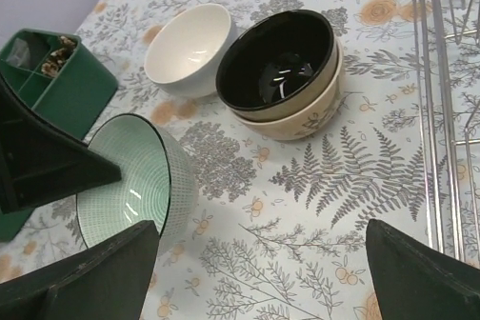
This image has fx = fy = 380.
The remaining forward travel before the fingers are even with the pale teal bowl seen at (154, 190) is 11.1 centimetres.
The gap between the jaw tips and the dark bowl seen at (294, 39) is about 25.5 centimetres.
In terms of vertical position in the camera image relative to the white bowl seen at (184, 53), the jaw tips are further down.
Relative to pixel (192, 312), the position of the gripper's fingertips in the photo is higher.
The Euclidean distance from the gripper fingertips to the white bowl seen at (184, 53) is 37.9 centimetres.
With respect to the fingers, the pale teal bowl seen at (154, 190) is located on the left.
